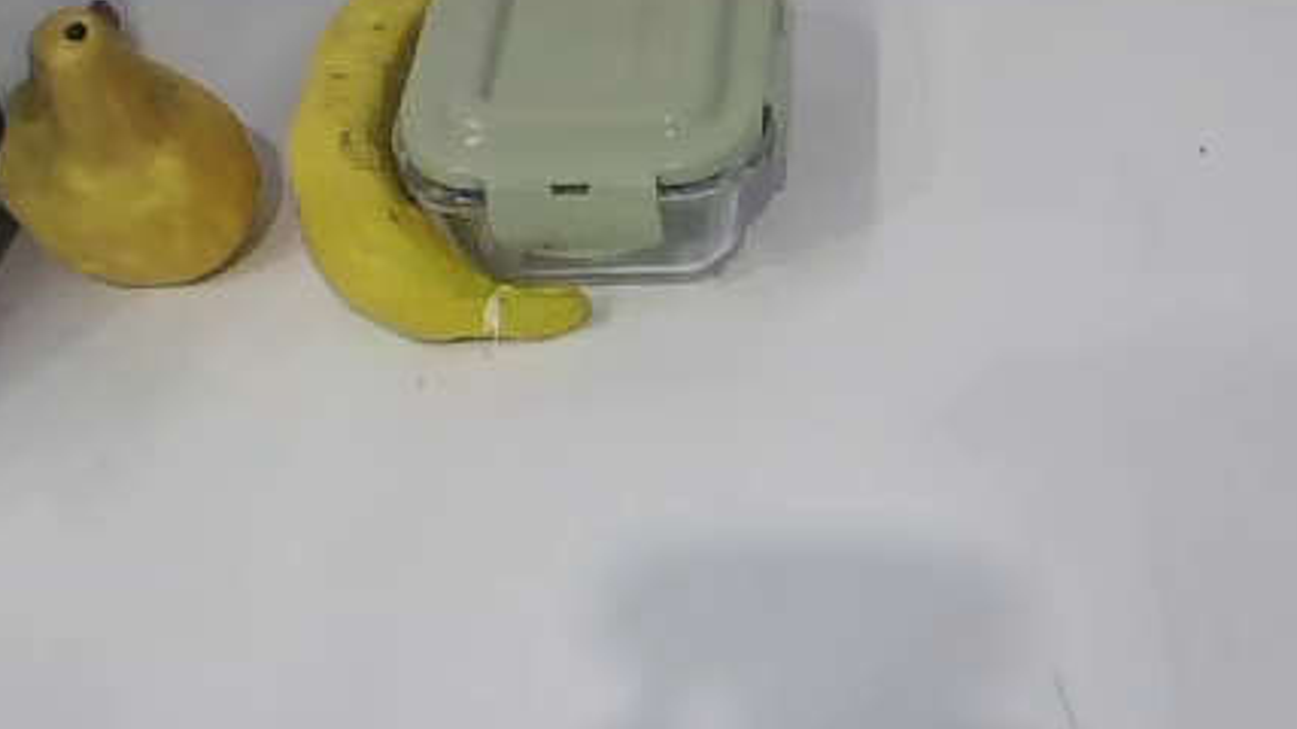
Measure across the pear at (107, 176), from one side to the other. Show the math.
Real size ≈ 6.9 cm
Edges: (47, 248), (191, 80)
Size in pixels = sqrt((191 - 47)^2 + (248 - 80)^2) = 221 px
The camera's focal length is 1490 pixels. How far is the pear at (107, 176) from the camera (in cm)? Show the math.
Depth = focal length * real size / size in pixels = 1490 * 6.9 / 221 = 46.5 cm
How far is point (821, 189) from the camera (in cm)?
47.8
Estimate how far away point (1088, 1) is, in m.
0.521
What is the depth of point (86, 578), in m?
0.412
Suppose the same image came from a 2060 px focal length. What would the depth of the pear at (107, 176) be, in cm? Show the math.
Depth = focal length * real size / size in pixels = 2060 * 6.9 / 221 = 64.3 cm
